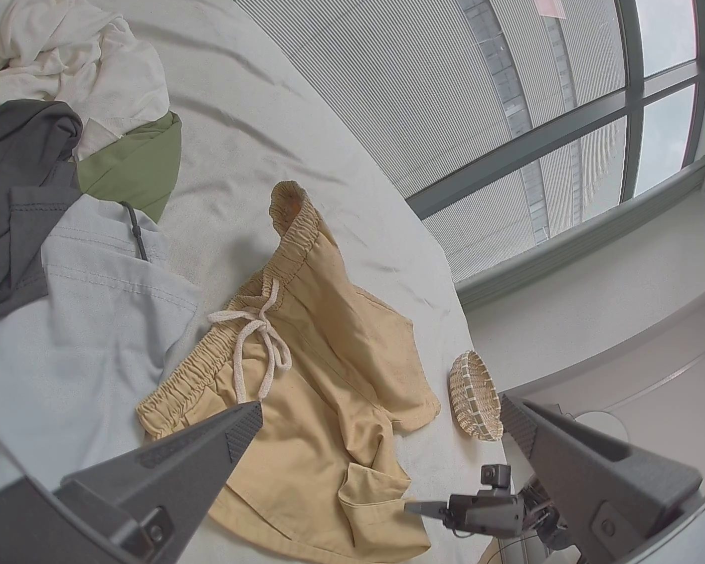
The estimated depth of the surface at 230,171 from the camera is 32cm.
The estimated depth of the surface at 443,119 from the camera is 111cm.
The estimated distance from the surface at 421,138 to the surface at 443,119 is 15cm.
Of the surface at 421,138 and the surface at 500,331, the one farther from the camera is the surface at 500,331.
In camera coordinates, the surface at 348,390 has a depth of 31cm.
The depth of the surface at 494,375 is 176cm.
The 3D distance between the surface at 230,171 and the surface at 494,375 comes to 211cm.
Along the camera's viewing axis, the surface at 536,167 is 122cm out.
